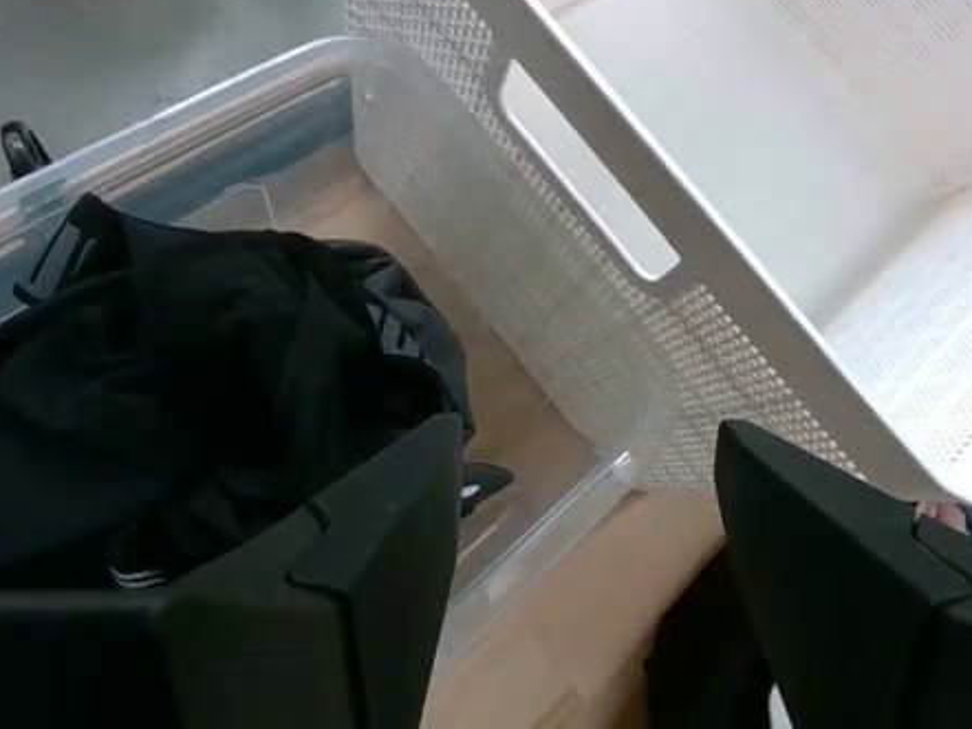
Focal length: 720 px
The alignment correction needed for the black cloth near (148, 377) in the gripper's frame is 11.5cm left and 2.1cm down.
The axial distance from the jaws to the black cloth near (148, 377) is 8.2cm.
